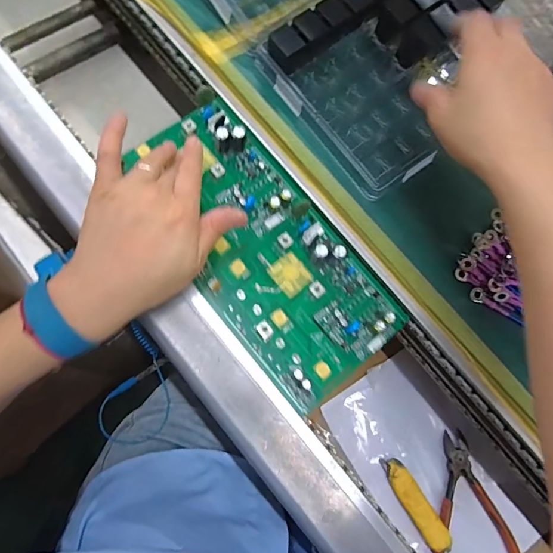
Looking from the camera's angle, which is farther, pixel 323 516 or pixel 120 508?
pixel 120 508

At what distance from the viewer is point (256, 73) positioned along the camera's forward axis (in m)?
0.369

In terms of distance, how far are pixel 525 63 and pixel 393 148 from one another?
0.116 m

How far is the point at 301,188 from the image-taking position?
0.350 m

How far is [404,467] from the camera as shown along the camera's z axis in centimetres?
39.4

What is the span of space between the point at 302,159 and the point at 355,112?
0.233 feet

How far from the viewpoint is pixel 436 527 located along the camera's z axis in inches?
14.94

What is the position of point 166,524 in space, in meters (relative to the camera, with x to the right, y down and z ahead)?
(-0.104, 0.234, 0.372)

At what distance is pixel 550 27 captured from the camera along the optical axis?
1.304ft

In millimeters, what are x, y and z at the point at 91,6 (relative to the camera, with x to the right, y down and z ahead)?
(-214, -312, 465)

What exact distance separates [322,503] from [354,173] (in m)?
0.260

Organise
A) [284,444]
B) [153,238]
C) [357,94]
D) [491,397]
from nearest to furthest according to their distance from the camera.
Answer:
[153,238], [284,444], [491,397], [357,94]

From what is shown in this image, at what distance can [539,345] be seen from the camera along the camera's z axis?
0.224 meters

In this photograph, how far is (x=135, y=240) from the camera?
0.831 feet

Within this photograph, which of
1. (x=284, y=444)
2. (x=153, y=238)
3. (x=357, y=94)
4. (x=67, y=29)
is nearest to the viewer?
(x=153, y=238)

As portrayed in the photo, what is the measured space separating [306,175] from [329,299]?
0.110 metres

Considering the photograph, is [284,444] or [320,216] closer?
[284,444]

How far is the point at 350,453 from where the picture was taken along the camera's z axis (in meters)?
0.394

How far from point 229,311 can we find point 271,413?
84mm

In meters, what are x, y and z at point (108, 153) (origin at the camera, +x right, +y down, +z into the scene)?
(-0.110, -0.081, 0.263)

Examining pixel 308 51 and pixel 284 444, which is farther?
pixel 308 51

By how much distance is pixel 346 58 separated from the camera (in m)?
0.375

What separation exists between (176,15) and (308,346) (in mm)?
320
